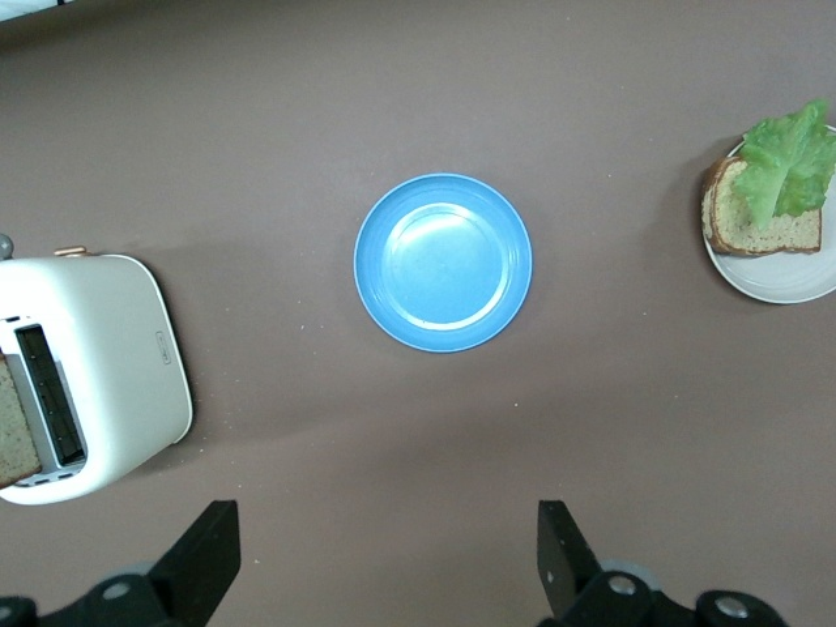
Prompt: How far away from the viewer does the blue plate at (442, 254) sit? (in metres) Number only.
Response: 0.580

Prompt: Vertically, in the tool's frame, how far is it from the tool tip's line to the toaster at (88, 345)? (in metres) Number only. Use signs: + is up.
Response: 0.014

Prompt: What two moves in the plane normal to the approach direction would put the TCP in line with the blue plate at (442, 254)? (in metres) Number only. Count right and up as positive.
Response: (0.032, 0.100)

